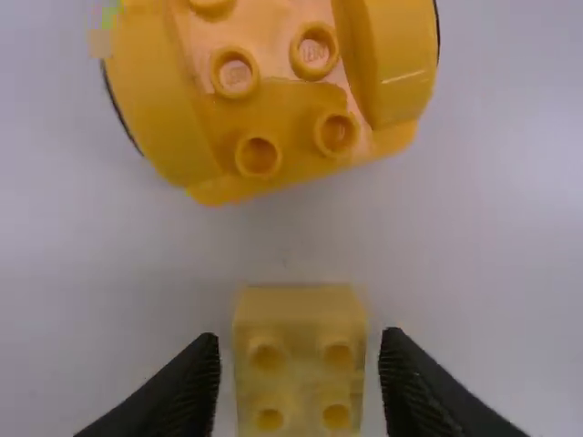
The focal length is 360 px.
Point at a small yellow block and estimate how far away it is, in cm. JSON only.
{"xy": [299, 314], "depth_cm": 8.6}
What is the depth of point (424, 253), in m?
0.106
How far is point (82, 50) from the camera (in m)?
0.085
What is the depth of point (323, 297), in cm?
9.6
